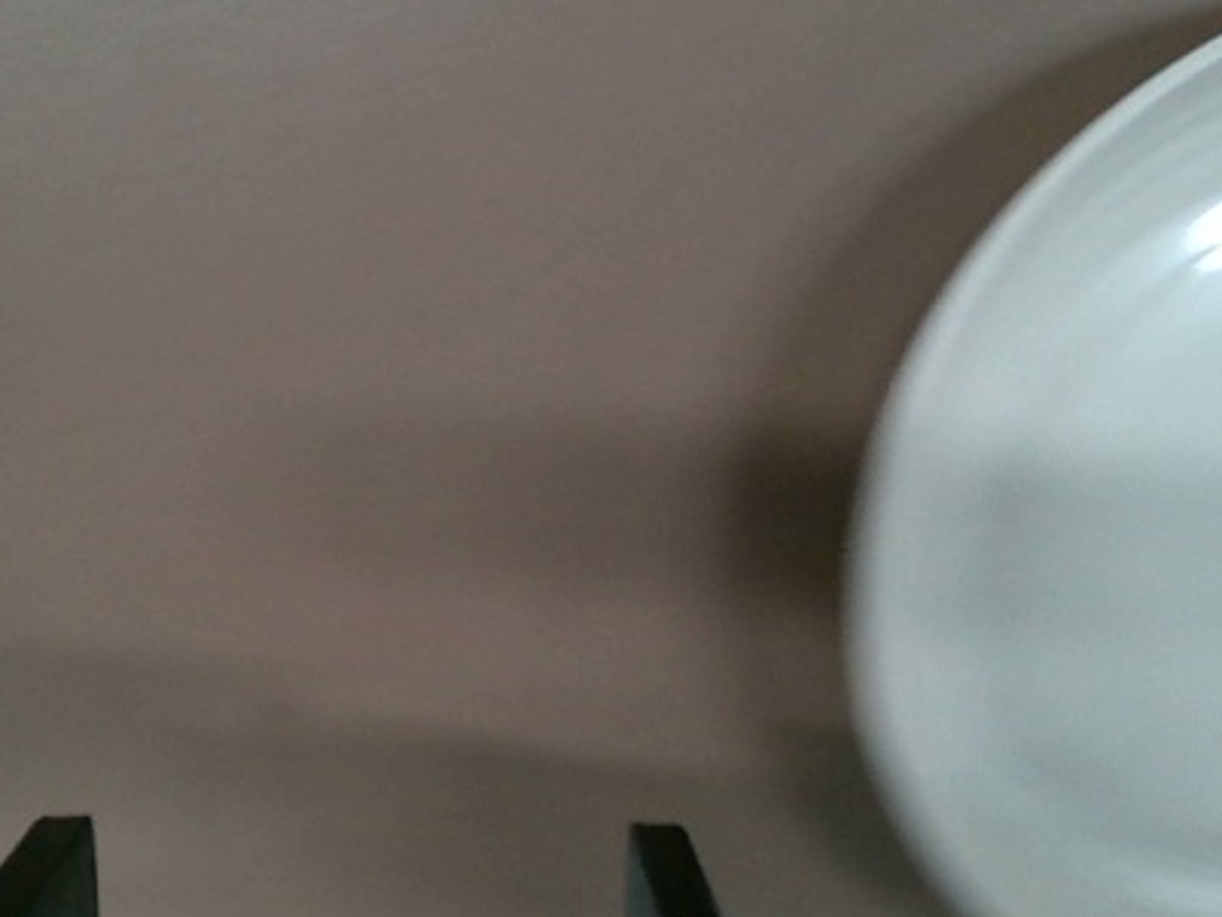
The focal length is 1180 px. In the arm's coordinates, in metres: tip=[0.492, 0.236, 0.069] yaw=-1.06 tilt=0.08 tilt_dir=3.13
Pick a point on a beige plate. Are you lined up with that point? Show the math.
Beige plate: at (1171, 656)
Where the gripper would land: (404, 670)
Gap right in the image ≈ 0.150 m
Gap up in the image ≈ 0.005 m
Image right, in the arm's axes = (cos(yaw), sin(yaw)) = (cos(-1.06), sin(-1.06)) = (0.489, -0.872)
Image up, in the arm's axes = (-sin(yaw), cos(yaw)) = (0.872, 0.489)
Move = gap right × image right + gap up × image up = 0.150 × (0.489, -0.872) + 0.005 × (0.872, 0.489) = (0.078, -0.128) m
New position = tip + move = (0.492, 0.236) + (0.078, -0.128) = (0.570, 0.108) m
Length of the move = √(0.078² + (-0.128)²) = 0.150 m
Lined up (within 0.02 m)? 0.150 ≥ 0.02, so no
